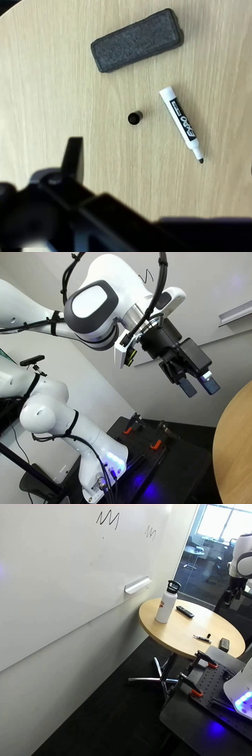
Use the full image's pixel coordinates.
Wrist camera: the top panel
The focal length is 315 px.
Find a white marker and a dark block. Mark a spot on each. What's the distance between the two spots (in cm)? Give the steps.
White marker: at (179, 119), depth: about 44.5 cm
Dark block: at (136, 41), depth: about 44.0 cm
Offset in the image plane: about 12.6 cm
Depth offset = 44.5 - 44.0 = 0.5 cm
Total distance = sqrt(offset in the image plane^2 + depth offset^2) = sqrt(12.6^2 + 0.5^2) = 12.6 cm
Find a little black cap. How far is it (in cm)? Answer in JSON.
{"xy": [135, 118], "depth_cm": 46.1}
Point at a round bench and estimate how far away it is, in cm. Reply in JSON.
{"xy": [11, 107], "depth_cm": 57.4}
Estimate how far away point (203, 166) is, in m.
0.465
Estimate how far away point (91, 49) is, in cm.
47.2
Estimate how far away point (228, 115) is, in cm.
43.8
